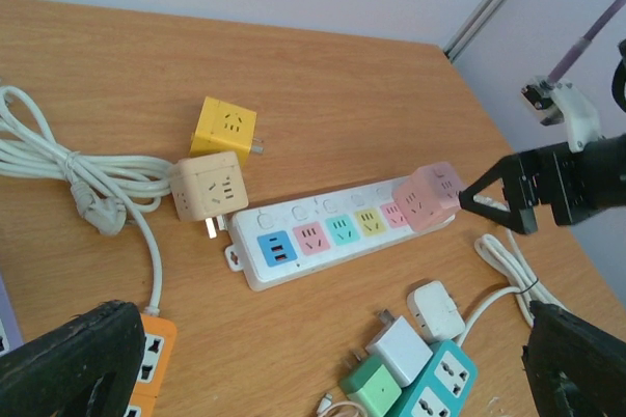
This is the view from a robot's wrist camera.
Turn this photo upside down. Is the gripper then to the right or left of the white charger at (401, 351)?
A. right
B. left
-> A
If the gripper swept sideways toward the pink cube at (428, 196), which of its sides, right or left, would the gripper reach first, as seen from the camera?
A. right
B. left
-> B
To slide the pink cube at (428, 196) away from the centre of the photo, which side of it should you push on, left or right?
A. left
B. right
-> A
